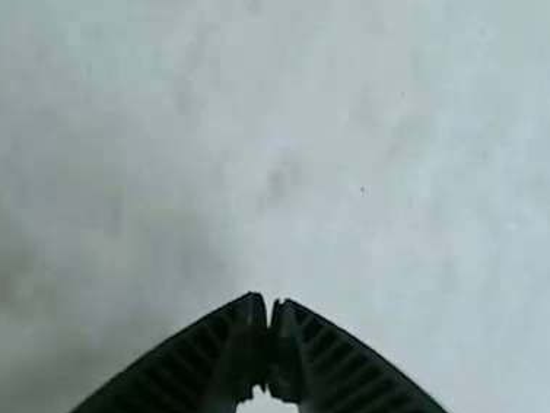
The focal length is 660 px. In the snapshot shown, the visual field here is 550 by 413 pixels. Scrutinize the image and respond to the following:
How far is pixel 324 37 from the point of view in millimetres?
163

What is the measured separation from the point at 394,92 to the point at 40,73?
0.276 feet

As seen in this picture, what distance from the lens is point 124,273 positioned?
14.1 cm

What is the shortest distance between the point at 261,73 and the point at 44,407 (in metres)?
0.087

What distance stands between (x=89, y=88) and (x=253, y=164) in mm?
39

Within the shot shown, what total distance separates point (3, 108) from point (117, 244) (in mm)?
35

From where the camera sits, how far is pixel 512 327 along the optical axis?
17.2 cm

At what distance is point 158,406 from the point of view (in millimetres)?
100

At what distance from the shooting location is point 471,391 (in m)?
0.166

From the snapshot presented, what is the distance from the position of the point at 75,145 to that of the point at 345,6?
74 millimetres

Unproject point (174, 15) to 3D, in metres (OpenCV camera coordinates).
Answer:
(-0.023, -0.043, 0.151)

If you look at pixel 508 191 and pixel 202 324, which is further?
pixel 508 191

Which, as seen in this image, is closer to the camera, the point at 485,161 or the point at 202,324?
the point at 202,324

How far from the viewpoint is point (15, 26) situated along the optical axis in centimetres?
14.0

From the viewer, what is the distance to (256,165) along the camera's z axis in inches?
6.05

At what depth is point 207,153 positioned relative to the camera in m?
0.150

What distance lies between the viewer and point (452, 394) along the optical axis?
6.46 inches

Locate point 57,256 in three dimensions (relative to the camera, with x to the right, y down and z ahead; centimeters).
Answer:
(-4.5, 1.0, 13.7)

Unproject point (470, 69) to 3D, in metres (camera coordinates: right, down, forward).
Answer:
(0.053, -0.037, 0.177)
